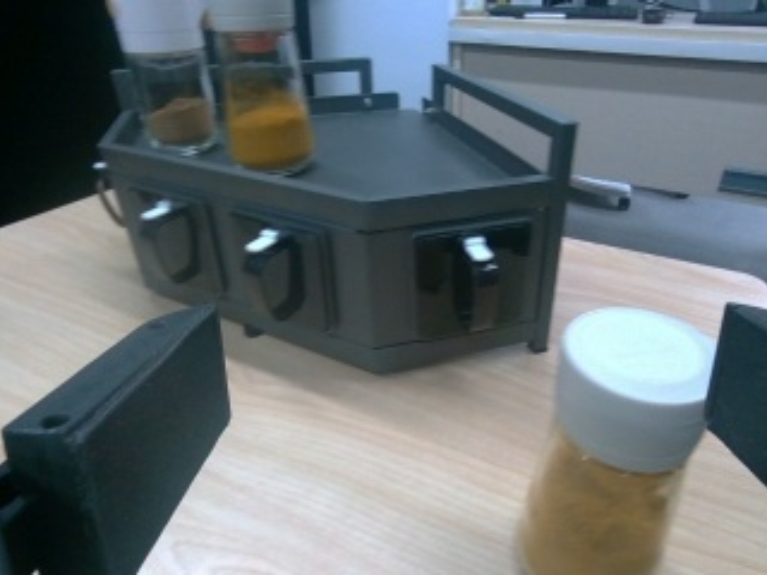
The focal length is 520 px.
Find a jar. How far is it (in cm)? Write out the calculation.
Position in the image: (614, 442)
Edge pixels: (555, 434), (685, 464)
Span in pixels = sqrt((685 - 555)^2 + (464 - 434)^2) = 133 px
Physical span ≈ 4.6 cm
Distance from the camera = focal length * physical span / span in pixels = 520 * 4.6 / 133 = 18.0 cm
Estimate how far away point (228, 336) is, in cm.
41.7
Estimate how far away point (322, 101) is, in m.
0.554
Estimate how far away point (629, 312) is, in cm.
20.3
